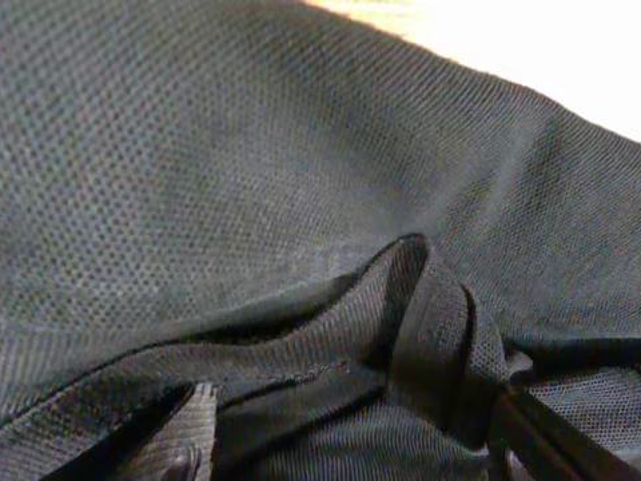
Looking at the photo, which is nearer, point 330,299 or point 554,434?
point 554,434

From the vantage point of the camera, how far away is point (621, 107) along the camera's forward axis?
3.52 inches

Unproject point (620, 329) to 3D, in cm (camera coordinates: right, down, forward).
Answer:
(8.3, 2.5, 11.3)

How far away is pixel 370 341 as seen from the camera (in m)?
0.10

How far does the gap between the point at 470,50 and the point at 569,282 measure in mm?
62

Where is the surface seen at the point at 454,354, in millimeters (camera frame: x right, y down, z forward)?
(30, 25, 94)

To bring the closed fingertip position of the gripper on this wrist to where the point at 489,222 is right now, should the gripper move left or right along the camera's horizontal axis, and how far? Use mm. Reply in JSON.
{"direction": "right", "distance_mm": 32}

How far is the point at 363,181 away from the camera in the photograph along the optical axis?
8.4 cm

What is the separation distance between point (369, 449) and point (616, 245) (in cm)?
7.9

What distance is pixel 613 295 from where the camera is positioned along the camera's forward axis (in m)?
0.11

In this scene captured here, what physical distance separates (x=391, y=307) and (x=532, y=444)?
0.04 meters

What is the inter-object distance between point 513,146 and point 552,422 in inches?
2.14

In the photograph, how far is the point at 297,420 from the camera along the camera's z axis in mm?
99

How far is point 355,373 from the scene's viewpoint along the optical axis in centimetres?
10.0

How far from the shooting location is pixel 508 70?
0.08 meters

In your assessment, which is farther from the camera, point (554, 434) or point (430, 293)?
point (430, 293)

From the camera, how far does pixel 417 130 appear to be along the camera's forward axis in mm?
82

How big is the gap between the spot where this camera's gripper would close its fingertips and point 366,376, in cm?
0.8

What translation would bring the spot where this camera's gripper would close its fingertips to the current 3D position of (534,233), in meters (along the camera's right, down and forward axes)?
(0.043, -0.036, 0.002)

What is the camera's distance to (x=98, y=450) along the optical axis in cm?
6.4

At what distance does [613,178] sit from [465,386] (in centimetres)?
5.9

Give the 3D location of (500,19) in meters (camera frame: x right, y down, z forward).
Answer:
(0.033, -0.041, 0.078)

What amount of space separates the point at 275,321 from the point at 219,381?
0.02 metres
